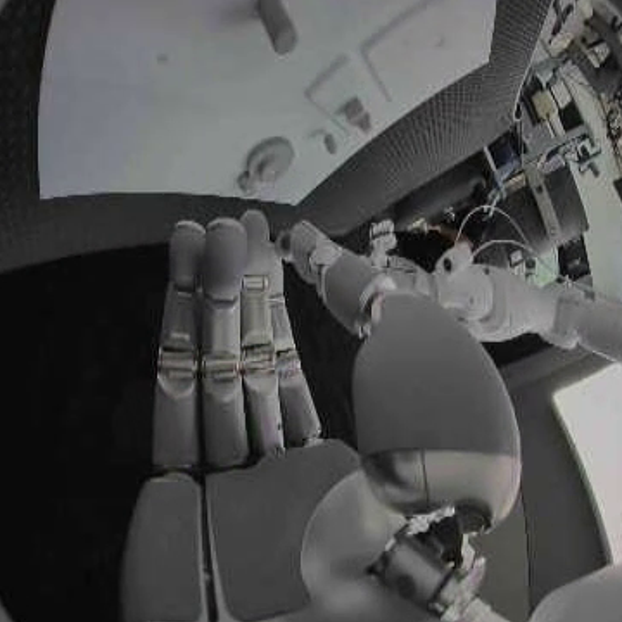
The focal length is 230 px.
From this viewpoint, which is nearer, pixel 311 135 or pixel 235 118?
pixel 235 118

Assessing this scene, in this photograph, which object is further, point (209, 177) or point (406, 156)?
point (406, 156)

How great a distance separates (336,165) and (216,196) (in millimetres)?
202

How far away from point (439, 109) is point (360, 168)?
17.8 cm

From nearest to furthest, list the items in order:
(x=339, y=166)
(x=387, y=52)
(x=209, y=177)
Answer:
(x=387, y=52), (x=209, y=177), (x=339, y=166)

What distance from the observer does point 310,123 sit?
243mm

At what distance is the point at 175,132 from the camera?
0.16 m

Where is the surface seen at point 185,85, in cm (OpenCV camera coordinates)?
(-9.5, -13.3, 12.8)

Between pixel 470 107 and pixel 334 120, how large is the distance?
309 millimetres

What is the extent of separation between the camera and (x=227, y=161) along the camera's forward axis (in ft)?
0.79

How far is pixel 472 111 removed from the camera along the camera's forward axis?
33.1 cm

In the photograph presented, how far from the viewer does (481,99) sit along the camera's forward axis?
0.29 meters

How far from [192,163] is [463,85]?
0.40 metres

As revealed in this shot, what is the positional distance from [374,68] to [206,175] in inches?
8.37

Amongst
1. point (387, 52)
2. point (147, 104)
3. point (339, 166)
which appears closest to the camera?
point (147, 104)

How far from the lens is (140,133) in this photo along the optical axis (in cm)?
14.4

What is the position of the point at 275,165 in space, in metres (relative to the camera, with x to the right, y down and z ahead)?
(-0.044, -0.141, 0.259)

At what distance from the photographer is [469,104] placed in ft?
1.00

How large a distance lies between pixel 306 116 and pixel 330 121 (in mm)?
41

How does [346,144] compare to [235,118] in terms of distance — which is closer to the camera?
[235,118]

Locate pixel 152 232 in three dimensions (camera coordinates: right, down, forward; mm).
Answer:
(-230, -90, 288)

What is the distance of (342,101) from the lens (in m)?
0.22

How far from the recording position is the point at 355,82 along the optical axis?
0.20 meters
